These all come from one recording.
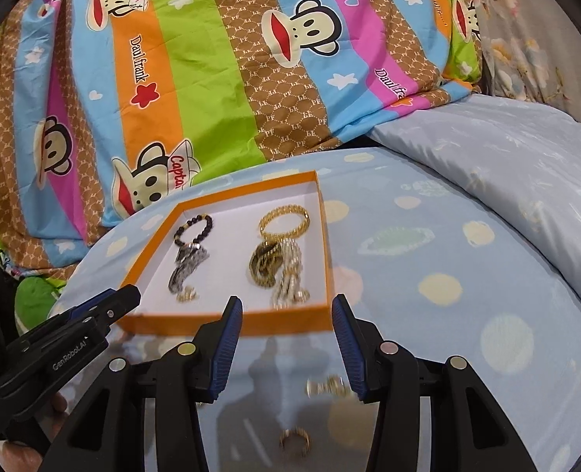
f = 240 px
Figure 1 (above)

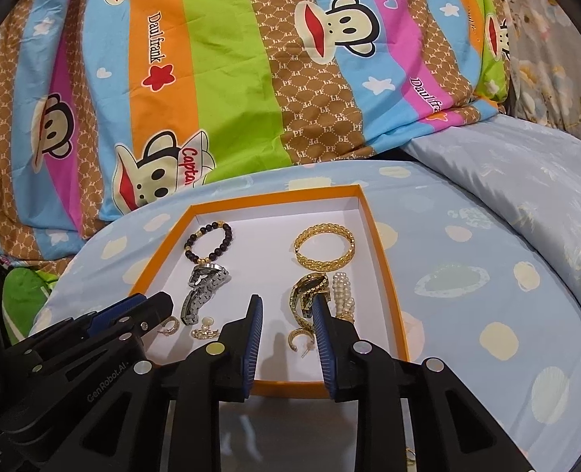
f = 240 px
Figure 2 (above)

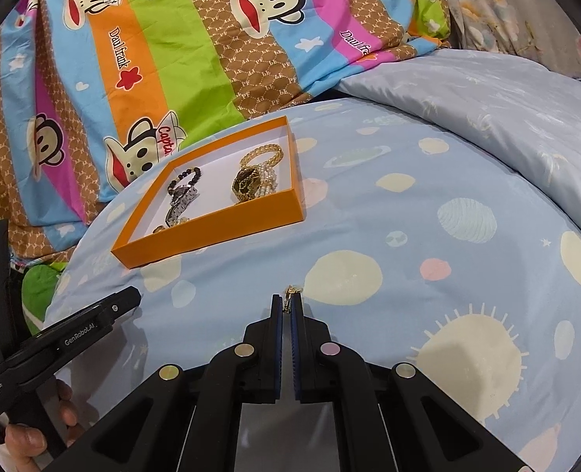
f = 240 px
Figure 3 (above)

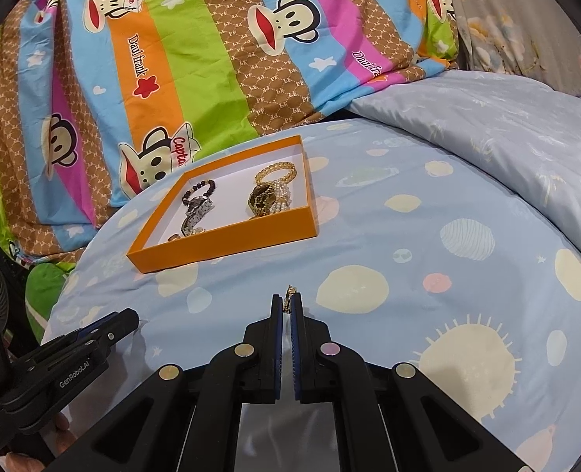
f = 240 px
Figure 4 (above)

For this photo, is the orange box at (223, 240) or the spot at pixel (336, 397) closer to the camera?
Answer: The spot at pixel (336, 397) is the nearer one.
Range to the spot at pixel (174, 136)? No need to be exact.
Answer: That's 470 millimetres.
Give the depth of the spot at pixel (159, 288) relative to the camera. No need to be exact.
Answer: It's roughly 214 millimetres from the lens.
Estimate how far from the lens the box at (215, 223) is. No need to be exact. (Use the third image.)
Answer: Looks like 190 millimetres.
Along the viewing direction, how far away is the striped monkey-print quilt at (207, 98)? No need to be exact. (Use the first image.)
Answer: Estimated at 420 millimetres.
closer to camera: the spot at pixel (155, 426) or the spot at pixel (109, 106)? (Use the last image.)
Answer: The spot at pixel (155, 426), it seems.
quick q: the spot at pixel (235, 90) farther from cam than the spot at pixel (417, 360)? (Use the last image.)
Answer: Yes.
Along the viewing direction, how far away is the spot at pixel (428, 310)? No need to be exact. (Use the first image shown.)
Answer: It's 143 millimetres away.
